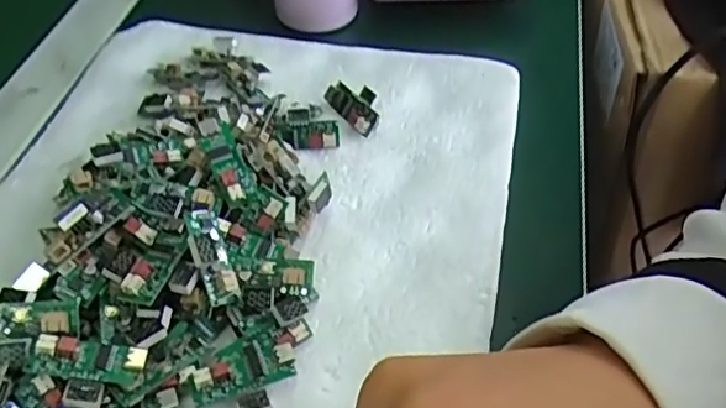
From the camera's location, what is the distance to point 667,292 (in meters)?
0.229

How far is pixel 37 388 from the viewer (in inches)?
9.59

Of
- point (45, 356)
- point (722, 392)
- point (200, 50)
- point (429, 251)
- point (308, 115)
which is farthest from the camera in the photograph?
point (200, 50)

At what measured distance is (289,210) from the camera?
29.3 cm

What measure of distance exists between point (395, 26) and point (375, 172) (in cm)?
14.7

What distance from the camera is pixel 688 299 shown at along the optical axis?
0.224 m

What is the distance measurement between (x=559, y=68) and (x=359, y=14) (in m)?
0.133

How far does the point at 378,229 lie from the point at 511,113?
0.359 ft

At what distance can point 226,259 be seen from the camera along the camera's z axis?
10.98 inches

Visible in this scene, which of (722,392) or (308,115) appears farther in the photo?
(308,115)

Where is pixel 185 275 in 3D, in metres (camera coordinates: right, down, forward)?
(-0.069, 0.028, 0.270)

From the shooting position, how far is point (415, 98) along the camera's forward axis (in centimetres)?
38.3

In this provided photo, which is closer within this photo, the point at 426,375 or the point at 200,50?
the point at 426,375

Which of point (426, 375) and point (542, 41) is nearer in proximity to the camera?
point (426, 375)

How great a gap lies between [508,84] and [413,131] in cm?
6.6

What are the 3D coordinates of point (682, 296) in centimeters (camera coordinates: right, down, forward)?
(10.5, 3.0, 22.6)

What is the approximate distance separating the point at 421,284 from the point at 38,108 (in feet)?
0.826

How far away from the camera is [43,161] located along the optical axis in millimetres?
356

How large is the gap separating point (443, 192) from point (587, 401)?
6.55 inches

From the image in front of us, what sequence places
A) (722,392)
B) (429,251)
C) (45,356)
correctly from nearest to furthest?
(722,392) → (45,356) → (429,251)

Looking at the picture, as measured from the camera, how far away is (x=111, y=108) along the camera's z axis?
0.380m

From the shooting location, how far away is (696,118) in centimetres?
42.0

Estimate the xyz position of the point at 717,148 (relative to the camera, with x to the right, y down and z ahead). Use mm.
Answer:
(219, -34, 425)
